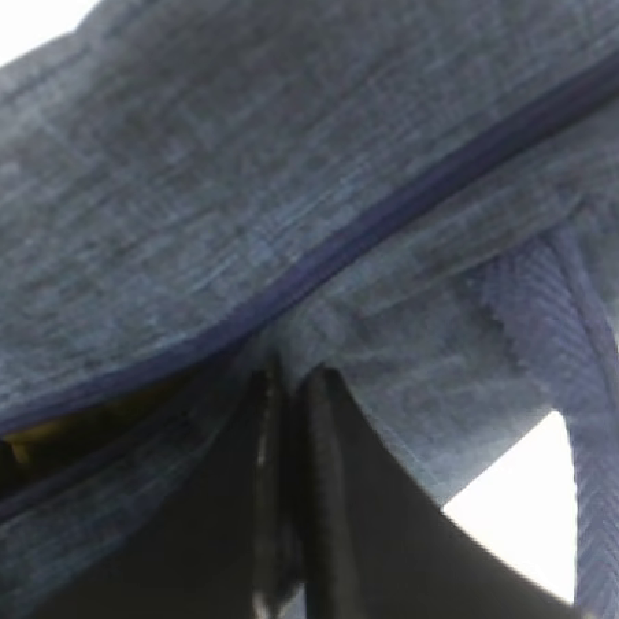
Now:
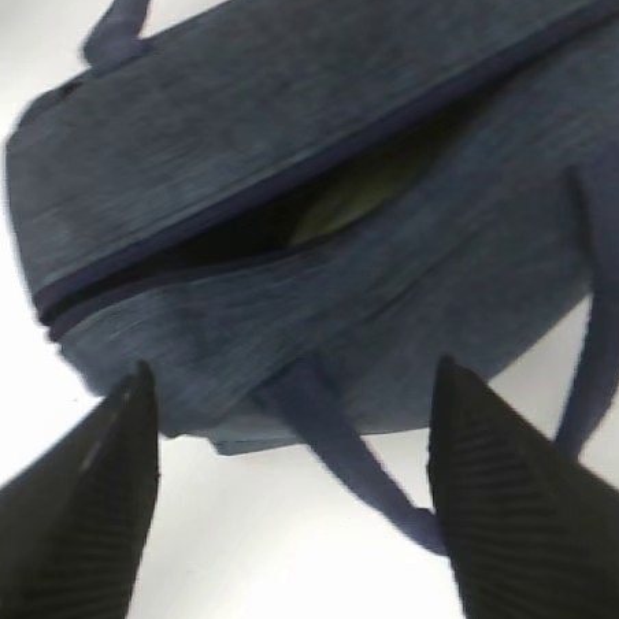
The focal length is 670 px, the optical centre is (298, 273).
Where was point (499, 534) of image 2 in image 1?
on the gripper
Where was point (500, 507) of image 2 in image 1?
on the gripper
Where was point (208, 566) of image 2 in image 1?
out of view
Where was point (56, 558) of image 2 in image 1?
on the gripper
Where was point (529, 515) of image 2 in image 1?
on the gripper
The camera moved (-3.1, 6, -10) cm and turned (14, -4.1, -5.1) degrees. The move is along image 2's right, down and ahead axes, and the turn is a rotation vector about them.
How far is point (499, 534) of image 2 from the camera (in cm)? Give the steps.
Match in image 1: it moves with the camera, so can't triangulate
Estimated depth ≈ 8.8 cm
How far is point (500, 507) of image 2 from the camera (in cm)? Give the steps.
Match in image 1: it moves with the camera, so can't triangulate
Estimated depth ≈ 8.7 cm
